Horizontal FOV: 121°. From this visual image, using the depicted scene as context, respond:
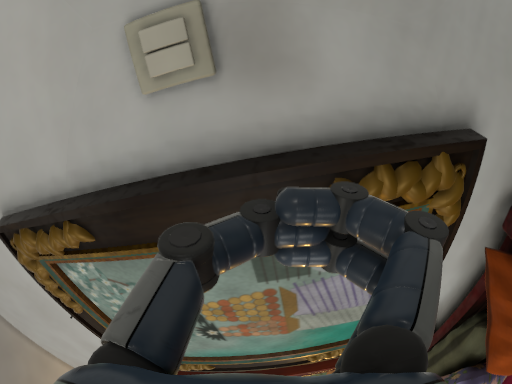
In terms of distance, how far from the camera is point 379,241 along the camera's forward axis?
7.6cm

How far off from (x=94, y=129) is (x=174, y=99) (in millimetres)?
119

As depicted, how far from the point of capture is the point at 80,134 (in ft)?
0.85

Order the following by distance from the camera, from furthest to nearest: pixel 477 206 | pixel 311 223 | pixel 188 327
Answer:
pixel 477 206 > pixel 311 223 > pixel 188 327

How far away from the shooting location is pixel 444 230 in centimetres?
6.3

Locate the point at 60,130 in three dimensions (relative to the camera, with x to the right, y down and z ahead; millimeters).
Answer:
(-270, -85, 251)

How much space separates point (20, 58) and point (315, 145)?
1.414 ft

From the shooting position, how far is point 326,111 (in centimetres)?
26.3

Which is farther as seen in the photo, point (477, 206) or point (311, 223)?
point (477, 206)

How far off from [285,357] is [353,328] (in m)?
0.23

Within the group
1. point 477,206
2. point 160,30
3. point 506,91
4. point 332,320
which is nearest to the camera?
point 160,30

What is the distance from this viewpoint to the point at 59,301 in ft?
1.42

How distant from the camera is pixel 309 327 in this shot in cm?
52.6

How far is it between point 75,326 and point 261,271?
785 millimetres

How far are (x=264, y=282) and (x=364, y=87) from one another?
34.0 centimetres

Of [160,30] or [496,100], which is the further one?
[496,100]

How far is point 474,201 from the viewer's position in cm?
35.6

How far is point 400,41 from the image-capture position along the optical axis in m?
0.21

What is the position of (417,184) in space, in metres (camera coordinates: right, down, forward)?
(0.210, -0.010, 0.267)

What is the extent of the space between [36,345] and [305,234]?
2.04 meters

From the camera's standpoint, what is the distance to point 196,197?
283 mm

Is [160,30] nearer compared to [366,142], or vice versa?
[160,30]

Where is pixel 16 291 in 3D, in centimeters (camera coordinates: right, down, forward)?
(-87.0, 36.2, 51.5)
